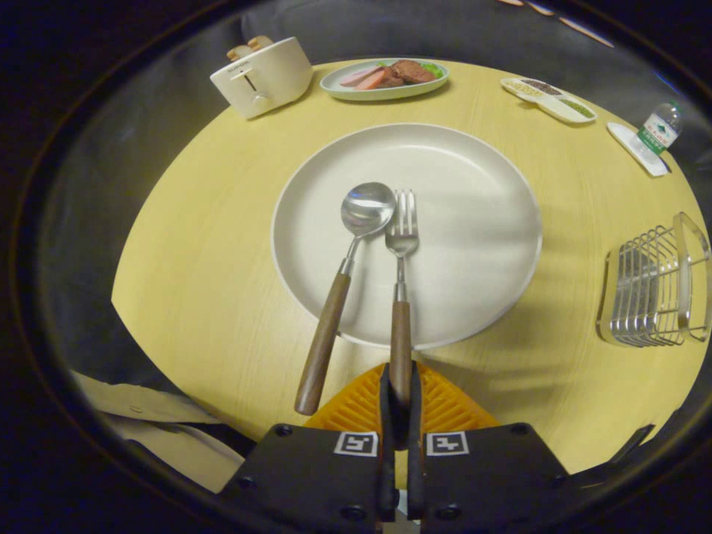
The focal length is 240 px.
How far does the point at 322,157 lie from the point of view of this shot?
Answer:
roughly 0.21 m
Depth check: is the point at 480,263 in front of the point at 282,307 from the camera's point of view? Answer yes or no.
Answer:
yes
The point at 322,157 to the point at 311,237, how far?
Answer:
roughly 0.09 m
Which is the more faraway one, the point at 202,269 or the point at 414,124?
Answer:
the point at 202,269
